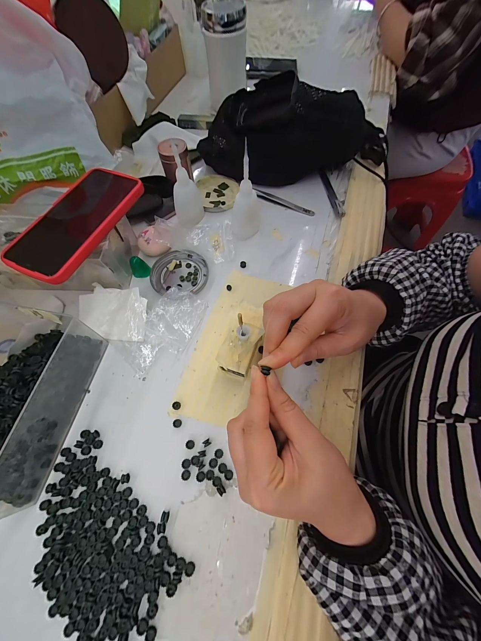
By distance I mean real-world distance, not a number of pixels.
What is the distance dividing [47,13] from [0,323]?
40.9 cm

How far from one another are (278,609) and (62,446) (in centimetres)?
24.8

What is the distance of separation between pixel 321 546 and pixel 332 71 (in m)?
0.909

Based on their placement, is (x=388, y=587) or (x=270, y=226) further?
(x=270, y=226)

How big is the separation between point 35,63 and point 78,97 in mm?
50

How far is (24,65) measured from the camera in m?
0.311

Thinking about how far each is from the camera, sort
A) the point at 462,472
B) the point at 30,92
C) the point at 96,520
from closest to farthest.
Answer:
the point at 462,472
the point at 96,520
the point at 30,92

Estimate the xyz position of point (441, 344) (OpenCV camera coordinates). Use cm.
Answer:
(20.2, 2.4, 24.1)

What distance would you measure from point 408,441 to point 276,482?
156 millimetres

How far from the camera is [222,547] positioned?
8.53 inches

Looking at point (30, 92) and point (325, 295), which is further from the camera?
point (30, 92)

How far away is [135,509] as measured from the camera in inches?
8.95

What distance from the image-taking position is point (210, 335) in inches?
11.87

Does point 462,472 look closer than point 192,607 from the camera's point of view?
Yes

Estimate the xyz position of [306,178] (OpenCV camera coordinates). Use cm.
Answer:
(11.3, -24.2, 41.0)

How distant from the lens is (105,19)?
14.46 inches

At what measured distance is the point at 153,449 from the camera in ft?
0.823

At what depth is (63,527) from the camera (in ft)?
0.728

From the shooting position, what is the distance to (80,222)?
20.53 inches

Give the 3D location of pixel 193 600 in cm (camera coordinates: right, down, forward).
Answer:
(-4.0, 23.5, 20.2)

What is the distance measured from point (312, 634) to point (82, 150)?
2.009ft

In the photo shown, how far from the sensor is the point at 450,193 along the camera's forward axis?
0.903 metres

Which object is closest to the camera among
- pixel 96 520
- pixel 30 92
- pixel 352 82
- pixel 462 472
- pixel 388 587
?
pixel 388 587
